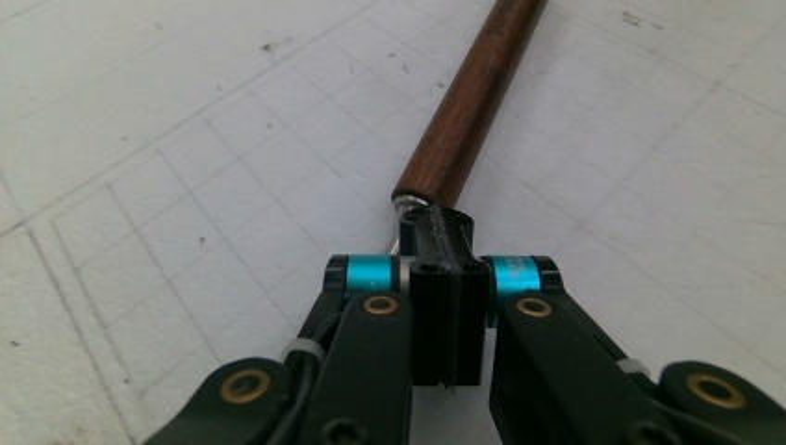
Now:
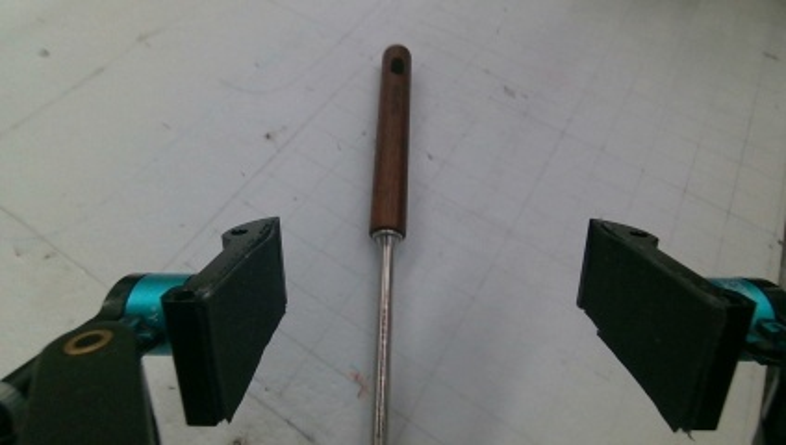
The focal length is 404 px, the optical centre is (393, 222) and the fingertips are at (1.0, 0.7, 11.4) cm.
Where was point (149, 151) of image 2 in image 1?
[128, 51]
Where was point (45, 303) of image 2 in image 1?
out of view
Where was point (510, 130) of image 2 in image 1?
[620, 72]
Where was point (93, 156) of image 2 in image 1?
[70, 50]
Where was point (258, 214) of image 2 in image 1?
[217, 138]
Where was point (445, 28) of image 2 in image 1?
out of view
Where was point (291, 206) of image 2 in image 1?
[262, 134]
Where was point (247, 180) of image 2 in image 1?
[221, 96]
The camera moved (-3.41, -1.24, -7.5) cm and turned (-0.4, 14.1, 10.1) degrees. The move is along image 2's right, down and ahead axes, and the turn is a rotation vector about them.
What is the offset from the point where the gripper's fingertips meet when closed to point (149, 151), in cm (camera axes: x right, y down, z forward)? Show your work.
In image 1: (128, 51)
Lens distortion: small
Without the rotation = (128, 51) rotated by (0.4, -14.1, -10.1) degrees = (-83, 77)
Parallax in x = -83 - 149 = -232 px
Pixels from centre = -83 - 393 = -476 px
Depth = (focal length * move right - pixels from centre * move ahead) / parallax = (404 * (-3.41) - (-476) * (-7.5)) / (-232) = (-1377.64 - 3570) / (-232) = -4947.64 / (-232) = 21.3 cm
Right of the camera = (x - centre x) * depth / focal length = (149 - 393) * 21.3 / 404 = -12.9 cm
Down from the camera = (y - centre y) * depth / focal length = (151 - 222) * 21.3 / 404 = -3.7 cm
Offset = (right, down, depth) - fingertips = (-12.9, -3.7, 21.3) - (1.0, 0.7, 11.4) = (-13.9, -4.4, 9.9) cm
Between the fingers? no
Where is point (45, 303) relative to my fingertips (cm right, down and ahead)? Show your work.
In image 1: out of view, so can't triangulate
Estimated depth ≈ 17.2 cm
Right of the camera ≈ -15.0 cm
Down from the camera ≈ 3.5 cm
Offset = (right, down, depth) - fingertips = (-15.0, 3.5, 17.2) - (1.0, 0.7, 11.4) = (-16.0, 2.8, 5.8) cm
Between the fingers? no
